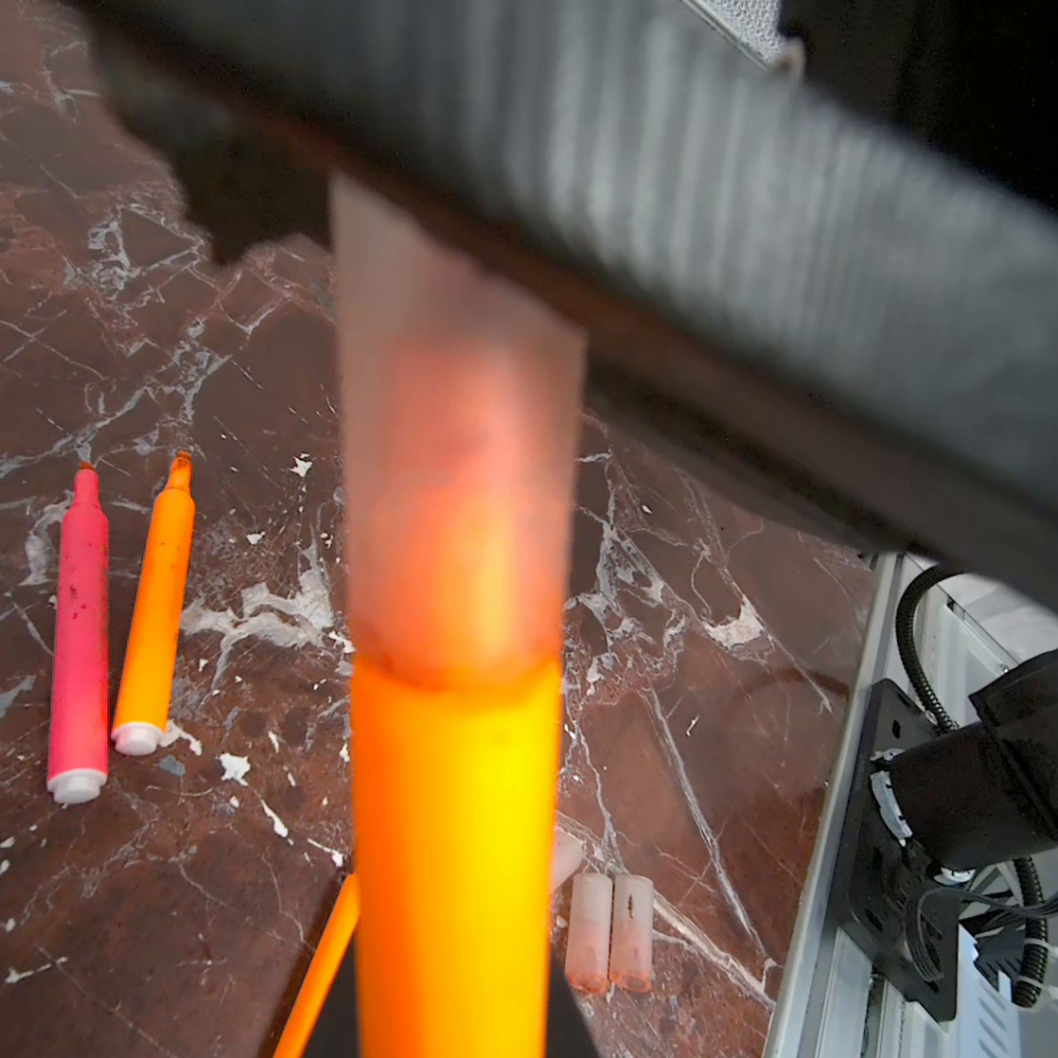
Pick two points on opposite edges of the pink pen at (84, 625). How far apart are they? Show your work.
Real size: about 11.9 cm
Endpoints: (76, 802), (92, 467)
Size in the image = sqrt((92 - 76)^2 + (802 - 467)^2) = 335 px
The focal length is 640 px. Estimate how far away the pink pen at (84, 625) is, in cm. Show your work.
Depth = focal length * real size / size in the image = 640 * 11.9 / 335 = 22.7 cm
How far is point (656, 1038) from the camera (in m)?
0.07
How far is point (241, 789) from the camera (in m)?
0.22
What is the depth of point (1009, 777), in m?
0.31
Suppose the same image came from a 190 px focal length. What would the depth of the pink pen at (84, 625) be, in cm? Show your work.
Depth = focal length * real size / size in the image = 190 * 11.9 / 335 = 6.7 cm
